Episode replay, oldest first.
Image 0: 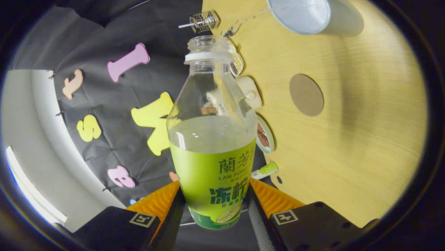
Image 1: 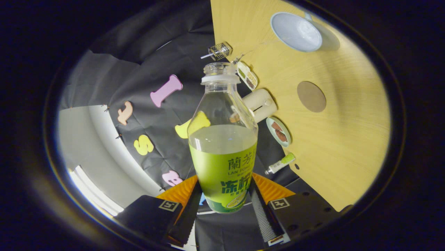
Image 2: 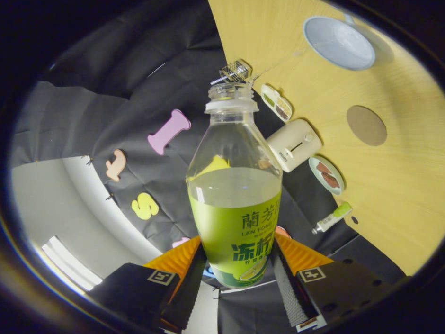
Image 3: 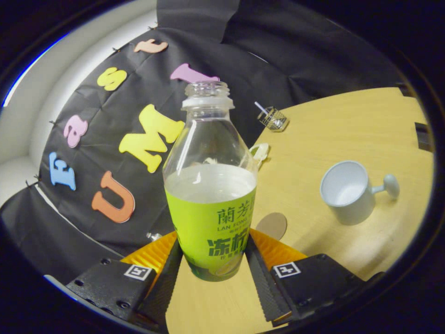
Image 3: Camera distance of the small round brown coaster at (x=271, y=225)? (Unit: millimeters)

Around 317mm.

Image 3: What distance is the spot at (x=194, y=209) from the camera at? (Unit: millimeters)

Around 75mm.

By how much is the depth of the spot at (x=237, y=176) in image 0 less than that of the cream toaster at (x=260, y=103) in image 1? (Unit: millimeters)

451mm.

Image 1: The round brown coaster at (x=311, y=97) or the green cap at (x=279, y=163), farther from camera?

The green cap.

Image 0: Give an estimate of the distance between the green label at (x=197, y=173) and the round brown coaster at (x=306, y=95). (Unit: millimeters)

Around 306mm.

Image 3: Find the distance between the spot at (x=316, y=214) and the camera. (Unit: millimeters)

Around 236mm.

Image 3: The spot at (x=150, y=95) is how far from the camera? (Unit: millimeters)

Around 692mm.

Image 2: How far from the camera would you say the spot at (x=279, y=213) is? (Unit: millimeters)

Around 747mm.

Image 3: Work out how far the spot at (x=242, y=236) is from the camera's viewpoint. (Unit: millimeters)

Around 91mm.

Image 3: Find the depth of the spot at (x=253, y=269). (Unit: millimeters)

Around 83mm.

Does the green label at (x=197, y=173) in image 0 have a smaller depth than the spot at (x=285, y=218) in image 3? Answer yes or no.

Yes.

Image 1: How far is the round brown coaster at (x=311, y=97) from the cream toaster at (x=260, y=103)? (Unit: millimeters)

Around 308mm.

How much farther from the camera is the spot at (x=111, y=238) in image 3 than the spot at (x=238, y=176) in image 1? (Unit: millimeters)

537mm.

